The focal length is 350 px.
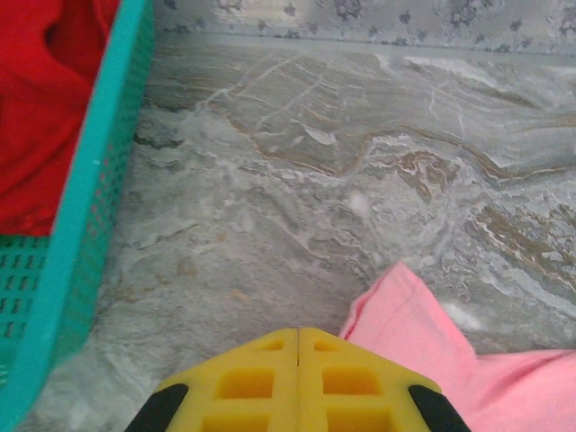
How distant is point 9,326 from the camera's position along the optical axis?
230 millimetres

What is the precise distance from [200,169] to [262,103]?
3.35 inches

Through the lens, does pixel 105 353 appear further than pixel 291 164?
No

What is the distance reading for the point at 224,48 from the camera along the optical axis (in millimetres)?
339

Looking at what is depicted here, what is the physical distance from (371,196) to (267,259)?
0.098m

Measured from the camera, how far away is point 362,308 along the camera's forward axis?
24.2cm

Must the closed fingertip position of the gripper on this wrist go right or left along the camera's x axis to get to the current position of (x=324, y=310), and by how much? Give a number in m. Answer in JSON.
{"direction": "right", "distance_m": 0.021}

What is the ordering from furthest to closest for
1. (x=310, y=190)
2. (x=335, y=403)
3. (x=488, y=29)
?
(x=488, y=29), (x=310, y=190), (x=335, y=403)

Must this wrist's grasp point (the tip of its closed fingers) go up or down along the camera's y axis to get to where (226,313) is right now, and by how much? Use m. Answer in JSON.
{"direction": "down", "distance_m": 0.032}

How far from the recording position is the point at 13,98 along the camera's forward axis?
20.3cm

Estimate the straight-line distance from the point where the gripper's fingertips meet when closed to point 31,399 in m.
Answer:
0.107

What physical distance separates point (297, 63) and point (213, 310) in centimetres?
23.9

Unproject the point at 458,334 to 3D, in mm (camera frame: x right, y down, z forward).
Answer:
(111, 78, 233)

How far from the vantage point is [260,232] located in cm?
26.9

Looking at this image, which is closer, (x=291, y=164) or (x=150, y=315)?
(x=150, y=315)

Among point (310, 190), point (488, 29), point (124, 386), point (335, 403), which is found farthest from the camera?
point (488, 29)

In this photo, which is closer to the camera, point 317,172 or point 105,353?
point 105,353

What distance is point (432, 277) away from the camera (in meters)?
0.263

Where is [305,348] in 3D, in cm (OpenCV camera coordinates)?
(0.3, 2.9, 7.8)

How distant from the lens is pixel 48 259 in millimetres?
146

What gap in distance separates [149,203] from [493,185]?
28.3cm

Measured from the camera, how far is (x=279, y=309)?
0.248 m

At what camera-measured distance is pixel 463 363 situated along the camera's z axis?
226mm

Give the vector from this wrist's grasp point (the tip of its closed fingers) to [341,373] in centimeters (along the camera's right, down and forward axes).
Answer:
(0.9, -0.3, -2.2)

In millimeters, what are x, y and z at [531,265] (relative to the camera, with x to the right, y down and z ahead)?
(186, 38, 272)

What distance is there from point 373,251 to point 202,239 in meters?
0.129

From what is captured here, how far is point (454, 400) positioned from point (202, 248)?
7.66 inches
